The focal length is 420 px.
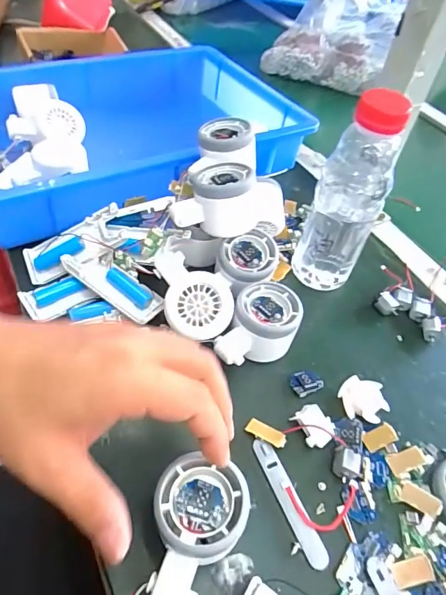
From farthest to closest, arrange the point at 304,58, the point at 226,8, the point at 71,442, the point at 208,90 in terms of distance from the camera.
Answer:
the point at 226,8 → the point at 304,58 → the point at 208,90 → the point at 71,442

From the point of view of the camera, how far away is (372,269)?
47.9 centimetres

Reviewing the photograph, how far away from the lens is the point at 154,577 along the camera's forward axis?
0.250m

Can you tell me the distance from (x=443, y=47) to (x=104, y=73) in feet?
1.462

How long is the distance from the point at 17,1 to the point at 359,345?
1.040 metres

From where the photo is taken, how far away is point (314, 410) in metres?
0.350

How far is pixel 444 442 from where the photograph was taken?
360mm

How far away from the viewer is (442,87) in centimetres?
147.4

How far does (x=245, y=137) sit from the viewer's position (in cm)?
42.3

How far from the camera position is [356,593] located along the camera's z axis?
0.274m

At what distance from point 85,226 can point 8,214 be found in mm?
71

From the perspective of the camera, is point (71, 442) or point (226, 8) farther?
point (226, 8)

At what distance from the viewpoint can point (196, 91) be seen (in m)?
0.699

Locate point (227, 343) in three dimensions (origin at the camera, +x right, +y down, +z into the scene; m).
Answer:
(0.004, 0.040, 0.361)

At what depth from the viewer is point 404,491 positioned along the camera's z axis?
32.4 centimetres

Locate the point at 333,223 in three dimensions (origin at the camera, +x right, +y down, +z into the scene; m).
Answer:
(0.104, -0.069, 0.397)

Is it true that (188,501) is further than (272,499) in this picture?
No

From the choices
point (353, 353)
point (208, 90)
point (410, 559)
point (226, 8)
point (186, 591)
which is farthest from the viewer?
point (226, 8)

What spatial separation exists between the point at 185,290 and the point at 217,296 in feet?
0.092

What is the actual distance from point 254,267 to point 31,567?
1.174 feet

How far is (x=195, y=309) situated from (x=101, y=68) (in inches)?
17.87

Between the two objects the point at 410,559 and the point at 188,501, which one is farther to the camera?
the point at 410,559

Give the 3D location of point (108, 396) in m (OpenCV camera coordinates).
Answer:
(-0.056, 0.048, 0.205)
